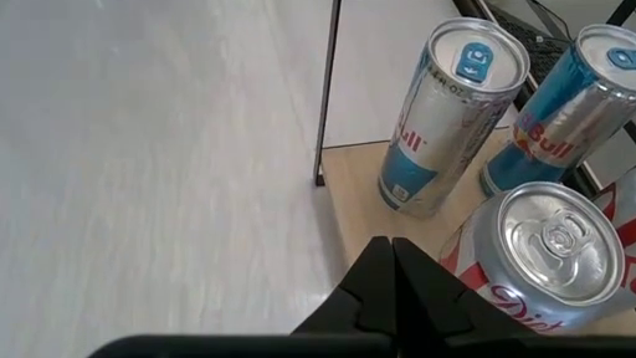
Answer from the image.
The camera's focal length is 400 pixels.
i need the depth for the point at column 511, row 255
approximately 15.1 centimeters

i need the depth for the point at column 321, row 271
approximately 31.2 centimeters

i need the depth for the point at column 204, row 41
approximately 45.2 centimeters

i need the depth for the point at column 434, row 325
approximately 6.1 centimeters

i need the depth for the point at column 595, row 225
approximately 15.7 centimeters

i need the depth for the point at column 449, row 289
approximately 7.2 centimeters

